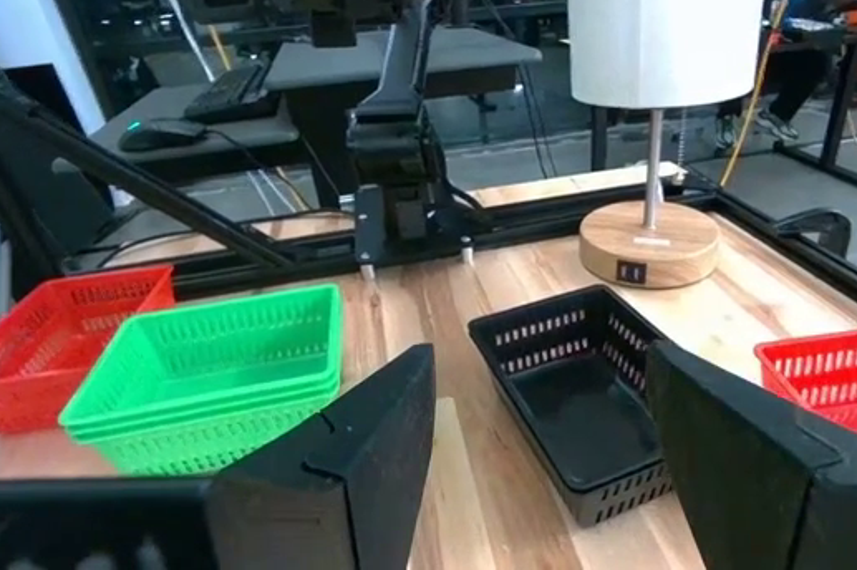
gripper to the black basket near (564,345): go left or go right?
right

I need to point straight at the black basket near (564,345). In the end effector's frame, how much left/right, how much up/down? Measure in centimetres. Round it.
right 4 cm, down 14 cm

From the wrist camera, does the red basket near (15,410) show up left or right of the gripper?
left

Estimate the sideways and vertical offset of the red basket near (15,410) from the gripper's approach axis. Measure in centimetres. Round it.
left 35 cm, down 16 cm

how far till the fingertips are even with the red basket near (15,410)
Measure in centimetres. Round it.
22 cm

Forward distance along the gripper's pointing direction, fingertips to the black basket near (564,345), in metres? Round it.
0.26 m

